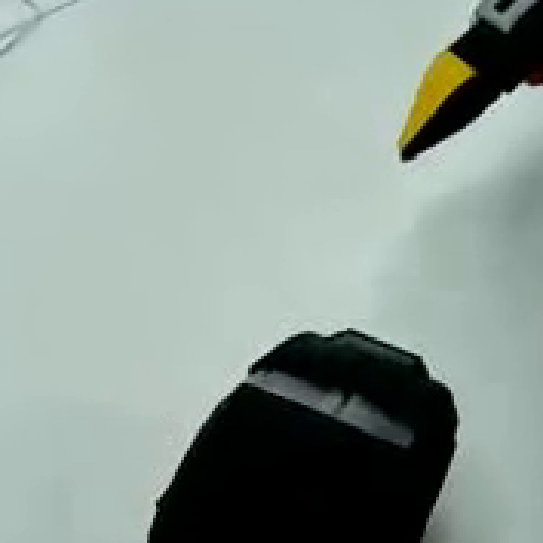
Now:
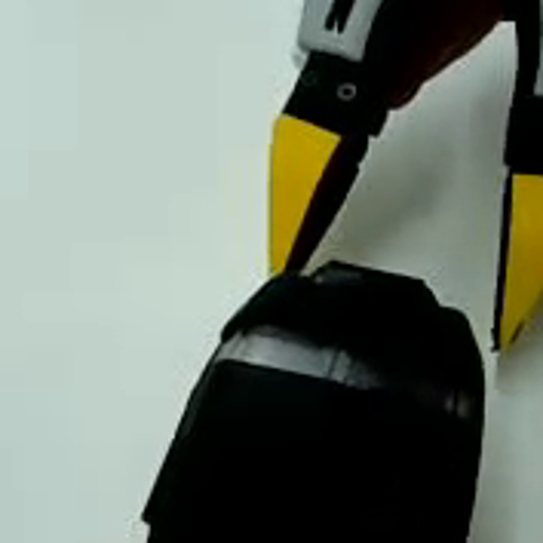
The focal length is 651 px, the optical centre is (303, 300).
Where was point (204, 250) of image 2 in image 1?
[256, 307]
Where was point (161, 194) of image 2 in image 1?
[227, 253]
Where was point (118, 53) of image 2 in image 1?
[210, 121]
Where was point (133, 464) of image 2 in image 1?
[158, 477]
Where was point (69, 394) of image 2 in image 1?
[114, 408]
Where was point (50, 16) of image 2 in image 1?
[154, 75]
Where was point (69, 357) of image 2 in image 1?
[120, 377]
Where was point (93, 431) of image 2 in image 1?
[129, 442]
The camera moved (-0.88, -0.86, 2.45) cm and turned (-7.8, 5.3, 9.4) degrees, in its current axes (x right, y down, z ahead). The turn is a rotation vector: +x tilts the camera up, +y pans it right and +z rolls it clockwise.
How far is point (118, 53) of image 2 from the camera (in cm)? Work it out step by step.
Same point in image 1: (210, 121)
Lens distortion: too large to triangulate
Depth ≈ 30.2 cm
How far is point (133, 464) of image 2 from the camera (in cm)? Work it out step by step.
Same point in image 1: (158, 477)
Lens distortion: too large to triangulate
Depth ≈ 17.2 cm
